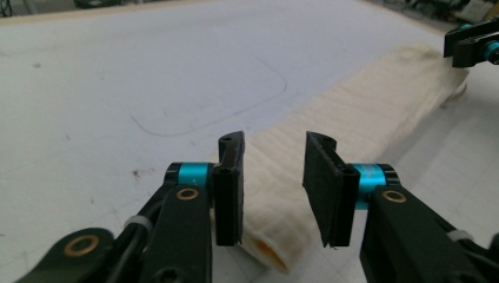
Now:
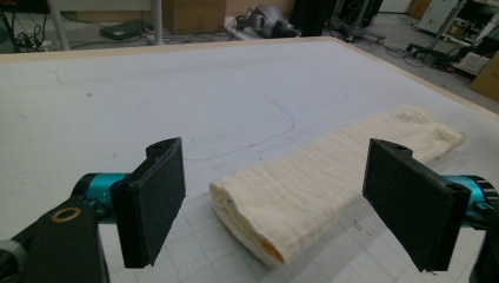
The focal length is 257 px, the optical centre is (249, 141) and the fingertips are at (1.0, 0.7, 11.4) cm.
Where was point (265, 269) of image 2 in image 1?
[259, 268]
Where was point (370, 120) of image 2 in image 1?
[367, 70]
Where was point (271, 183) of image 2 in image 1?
[263, 161]
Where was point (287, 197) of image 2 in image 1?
[285, 176]
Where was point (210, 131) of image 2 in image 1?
[186, 100]
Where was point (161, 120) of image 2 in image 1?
[128, 91]
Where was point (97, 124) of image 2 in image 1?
[46, 100]
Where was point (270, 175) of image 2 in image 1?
[260, 151]
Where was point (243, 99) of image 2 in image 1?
[226, 60]
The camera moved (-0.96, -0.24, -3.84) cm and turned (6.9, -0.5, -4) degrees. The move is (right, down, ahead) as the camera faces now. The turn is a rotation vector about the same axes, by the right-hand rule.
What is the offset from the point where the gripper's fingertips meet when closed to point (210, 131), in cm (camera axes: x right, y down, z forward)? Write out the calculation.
In image 1: (186, 100)
Lens distortion: small
Corrected for the turn = (186, 100) rotated by (-6.9, 0.5, 4) degrees = (191, 127)
Parallax in x = 191 - 210 = -19 px
Pixels from centre = 191 - 249 = -58 px
Depth = (focal length * move right - pixels from centre * move ahead) / parallax = (257 * (-0.96) - (-58) * (-3.84)) / (-19) = (-246.72 - 222.72) / (-19) = -469.44 / (-19) = 24.7 cm
Right of the camera = (x - centre x) * depth / focal length = (210 - 249) * 24.7 / 257 = -3.7 cm
Down from the camera = (y - centre y) * depth / focal length = (131 - 141) * 24.7 / 257 = -1.0 cm
Offset = (right, down, depth) - fingertips = (-3.7, -1.0, 24.7) - (1.0, 0.7, 11.4) = (-4.7, -1.7, 13.3) cm
If I closed now, would that point be between the fingertips? no
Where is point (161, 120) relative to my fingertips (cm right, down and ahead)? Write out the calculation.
In image 1: (128, 91)
Lens distortion: small
Corrected for the turn = (128, 91) rotated by (-6.9, 0.5, 4) degrees = (135, 115)
Parallax in x = 135 - 161 = -26 px
Pixels from centre = 135 - 249 = -114 px
Depth = (focal length * move right - pixels from centre * move ahead) / parallax = (257 * (-0.96) - (-114) * (-3.84)) / (-26) = (-246.72 - 437.76) / (-26) = -684.48 / (-26) = 26.3 cm
Right of the camera = (x - centre x) * depth / focal length = (161 - 249) * 26.3 / 257 = -9.0 cm
Down from the camera = (y - centre y) * depth / focal length = (120 - 141) * 26.3 / 257 = -2.1 cm
Offset = (right, down, depth) - fingertips = (-9.0, -2.1, 26.3) - (1.0, 0.7, 11.4) = (-10.0, -2.8, 14.9) cm
If I closed now, would that point be between the fingertips? no
